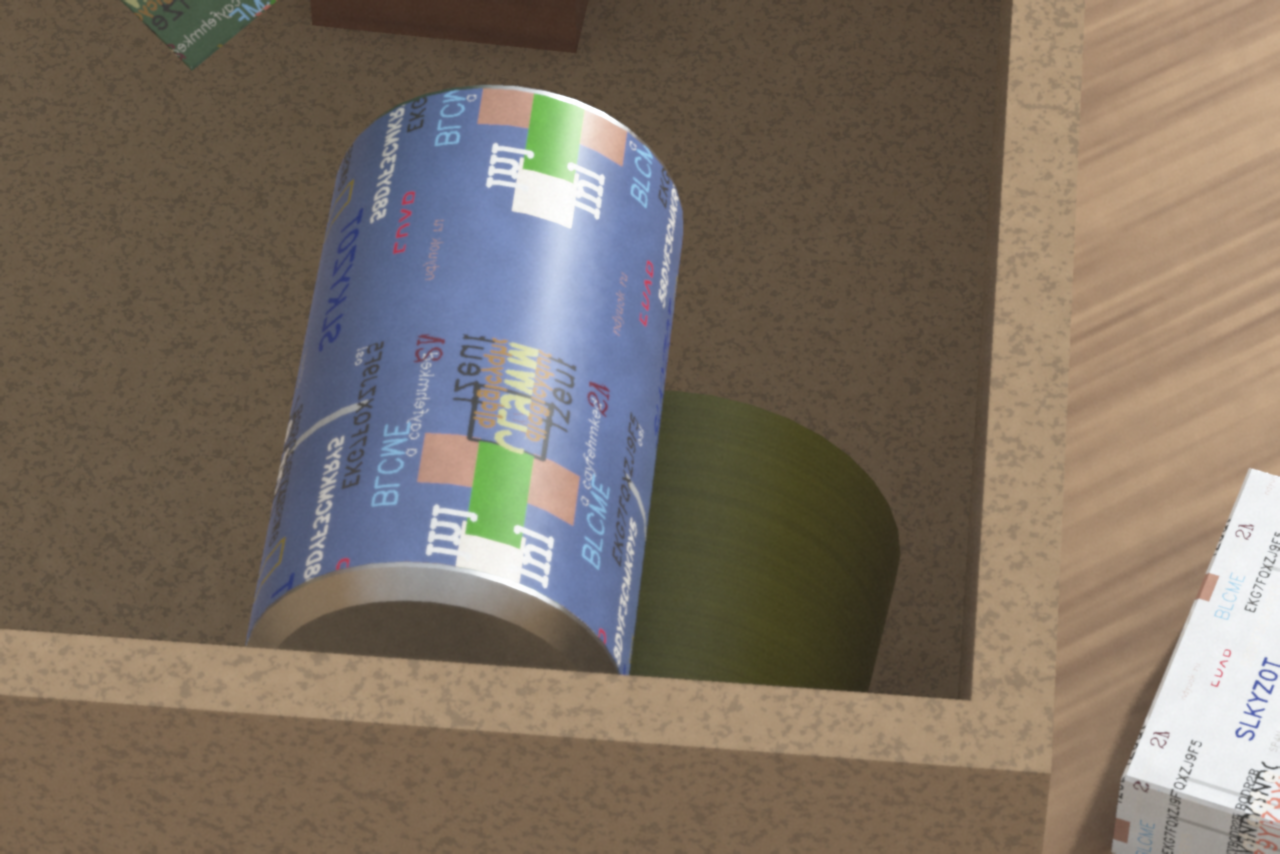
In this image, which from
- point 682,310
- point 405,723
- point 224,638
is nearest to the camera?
point 405,723

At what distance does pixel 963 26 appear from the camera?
103.8cm

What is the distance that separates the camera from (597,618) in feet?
2.479

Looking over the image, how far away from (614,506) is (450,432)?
3.2 centimetres

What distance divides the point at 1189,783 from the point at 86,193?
29.5cm

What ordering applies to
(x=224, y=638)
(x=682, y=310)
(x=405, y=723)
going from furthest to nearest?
(x=682, y=310) → (x=224, y=638) → (x=405, y=723)

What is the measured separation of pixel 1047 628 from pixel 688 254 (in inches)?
11.63

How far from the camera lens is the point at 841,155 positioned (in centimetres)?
101.1

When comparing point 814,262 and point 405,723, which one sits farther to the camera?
point 814,262

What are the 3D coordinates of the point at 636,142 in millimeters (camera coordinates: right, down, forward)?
(-1, -52, 822)

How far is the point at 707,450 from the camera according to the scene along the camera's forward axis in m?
0.839

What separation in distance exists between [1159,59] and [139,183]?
0.778ft

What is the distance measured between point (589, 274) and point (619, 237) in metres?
0.014

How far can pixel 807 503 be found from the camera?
2.763 feet

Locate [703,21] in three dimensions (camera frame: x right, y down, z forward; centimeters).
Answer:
(1.5, -9.4, 104.0)

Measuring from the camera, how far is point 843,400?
3.159 feet

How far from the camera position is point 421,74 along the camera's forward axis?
1.028 meters

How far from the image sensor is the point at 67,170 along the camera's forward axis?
1009mm

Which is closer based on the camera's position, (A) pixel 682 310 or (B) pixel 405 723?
(B) pixel 405 723

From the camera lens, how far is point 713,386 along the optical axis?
0.965 m

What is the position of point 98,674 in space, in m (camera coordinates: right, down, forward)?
(-0.085, 0.039, 0.704)

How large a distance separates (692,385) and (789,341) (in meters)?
0.025

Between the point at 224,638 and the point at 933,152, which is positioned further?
the point at 933,152
